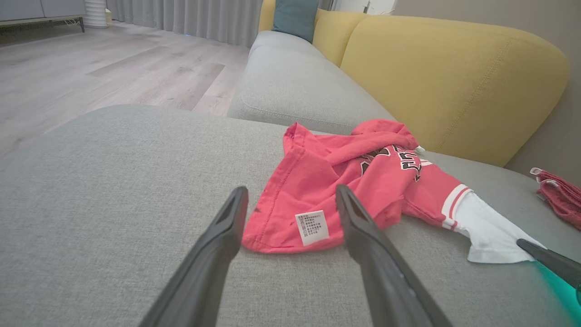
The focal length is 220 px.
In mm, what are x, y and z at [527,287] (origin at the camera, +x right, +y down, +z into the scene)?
(264, 127, 229)

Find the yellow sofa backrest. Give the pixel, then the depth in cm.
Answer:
(445, 77), 64.1 cm

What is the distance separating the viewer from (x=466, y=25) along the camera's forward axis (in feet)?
2.124

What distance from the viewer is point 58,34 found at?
74.44 inches

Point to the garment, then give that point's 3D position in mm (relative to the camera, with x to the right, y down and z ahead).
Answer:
(327,181), at (46, 10, 274)

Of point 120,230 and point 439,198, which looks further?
point 439,198

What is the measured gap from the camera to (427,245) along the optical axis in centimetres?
24.5

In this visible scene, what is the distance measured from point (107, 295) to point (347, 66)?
4.981ft

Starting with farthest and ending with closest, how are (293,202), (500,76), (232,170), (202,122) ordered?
(500,76)
(202,122)
(232,170)
(293,202)

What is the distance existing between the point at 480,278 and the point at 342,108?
543 mm

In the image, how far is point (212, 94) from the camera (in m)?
1.483

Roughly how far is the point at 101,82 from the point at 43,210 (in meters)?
1.510

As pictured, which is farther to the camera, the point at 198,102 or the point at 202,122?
the point at 198,102

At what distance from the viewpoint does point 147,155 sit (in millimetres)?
275

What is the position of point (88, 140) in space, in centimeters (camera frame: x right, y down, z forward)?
(-26.7, -4.4, 28.3)

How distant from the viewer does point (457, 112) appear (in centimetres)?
60.3

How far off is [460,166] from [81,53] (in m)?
2.430

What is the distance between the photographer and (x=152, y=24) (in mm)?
2998

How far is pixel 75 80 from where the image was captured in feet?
3.995
